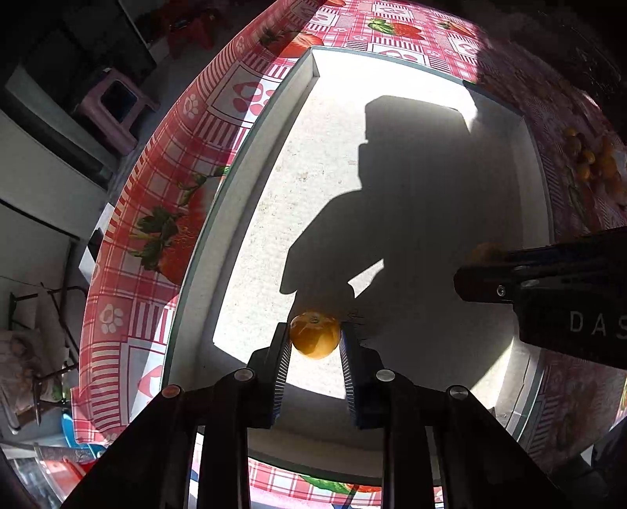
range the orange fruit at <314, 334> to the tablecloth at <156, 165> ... 134mm
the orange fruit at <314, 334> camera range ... 108mm
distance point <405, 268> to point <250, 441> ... 127mm
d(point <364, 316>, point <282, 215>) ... 76mm
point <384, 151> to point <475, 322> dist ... 129mm
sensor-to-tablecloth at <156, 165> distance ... 115mm
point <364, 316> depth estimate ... 128mm
